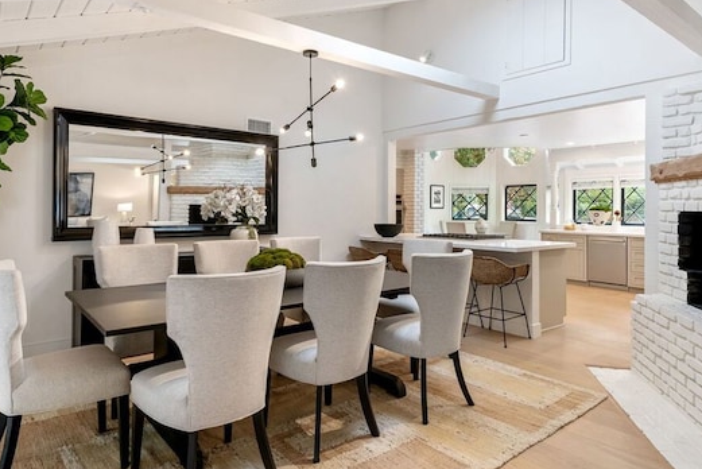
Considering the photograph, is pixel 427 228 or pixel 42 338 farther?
pixel 427 228

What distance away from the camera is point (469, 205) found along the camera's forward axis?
10707 mm

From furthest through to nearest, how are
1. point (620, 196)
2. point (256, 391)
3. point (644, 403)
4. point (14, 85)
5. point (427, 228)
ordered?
point (427, 228)
point (620, 196)
point (14, 85)
point (644, 403)
point (256, 391)

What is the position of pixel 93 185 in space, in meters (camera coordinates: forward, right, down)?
(3.96, -2.20, -0.42)

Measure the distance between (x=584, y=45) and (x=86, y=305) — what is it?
4.28 meters

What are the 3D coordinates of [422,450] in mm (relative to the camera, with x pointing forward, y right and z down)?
(2383, 357, 1080)

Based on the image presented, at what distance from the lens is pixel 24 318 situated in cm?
193

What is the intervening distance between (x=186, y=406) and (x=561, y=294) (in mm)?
4136

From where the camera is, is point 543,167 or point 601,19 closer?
point 601,19

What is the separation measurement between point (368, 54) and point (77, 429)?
10.6ft

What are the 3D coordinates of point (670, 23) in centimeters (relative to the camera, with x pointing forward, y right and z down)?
(290, 199, -132)

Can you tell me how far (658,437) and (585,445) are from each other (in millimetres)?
431

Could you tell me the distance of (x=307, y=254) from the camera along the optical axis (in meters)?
4.03

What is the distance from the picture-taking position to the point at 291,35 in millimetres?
3207

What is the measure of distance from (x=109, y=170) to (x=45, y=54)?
102 centimetres

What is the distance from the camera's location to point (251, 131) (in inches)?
192

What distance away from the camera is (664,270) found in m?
3.51

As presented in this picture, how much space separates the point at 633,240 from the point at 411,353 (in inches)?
222

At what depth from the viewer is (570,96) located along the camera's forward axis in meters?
4.17

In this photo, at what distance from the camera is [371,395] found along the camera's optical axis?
3.09 meters

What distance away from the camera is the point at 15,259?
12.0 ft

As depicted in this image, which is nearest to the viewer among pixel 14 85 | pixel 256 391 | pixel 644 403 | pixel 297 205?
pixel 256 391

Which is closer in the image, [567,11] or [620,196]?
[567,11]
